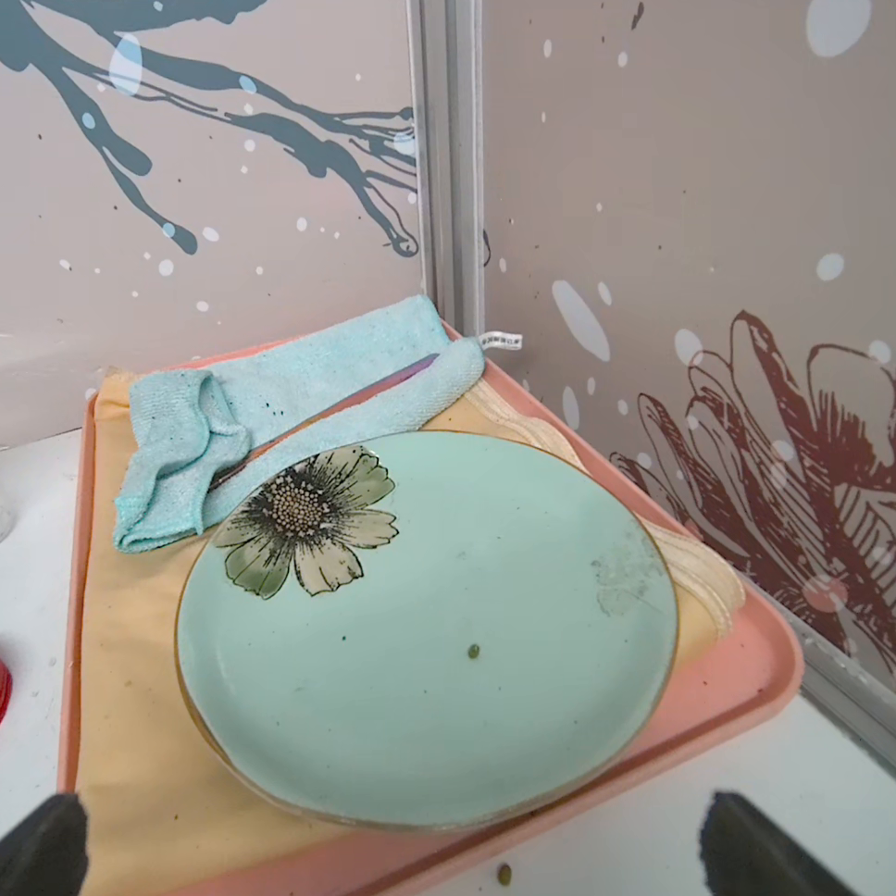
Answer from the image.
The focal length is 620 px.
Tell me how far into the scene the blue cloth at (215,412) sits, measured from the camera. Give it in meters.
0.388 meters
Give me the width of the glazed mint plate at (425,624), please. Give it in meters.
0.189 meters
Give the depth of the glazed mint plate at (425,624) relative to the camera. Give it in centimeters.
25.7 centimeters
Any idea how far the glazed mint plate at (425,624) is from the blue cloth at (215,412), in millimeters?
202 millimeters
